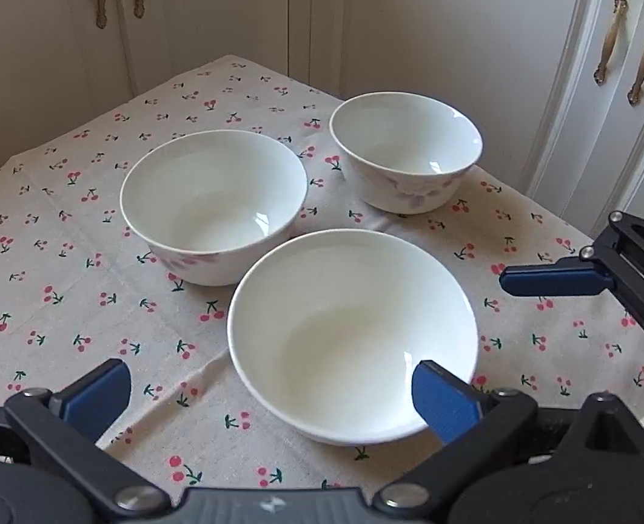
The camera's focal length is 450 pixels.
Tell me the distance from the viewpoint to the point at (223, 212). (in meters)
Approximately 0.304m.
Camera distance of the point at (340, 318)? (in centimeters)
Approximately 24.3cm.
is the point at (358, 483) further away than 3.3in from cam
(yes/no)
Yes.
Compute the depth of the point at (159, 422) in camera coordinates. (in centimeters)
Approximately 20.8cm.
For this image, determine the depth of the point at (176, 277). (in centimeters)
Approximately 27.5cm.
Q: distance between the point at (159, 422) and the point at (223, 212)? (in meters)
Approximately 0.151m.
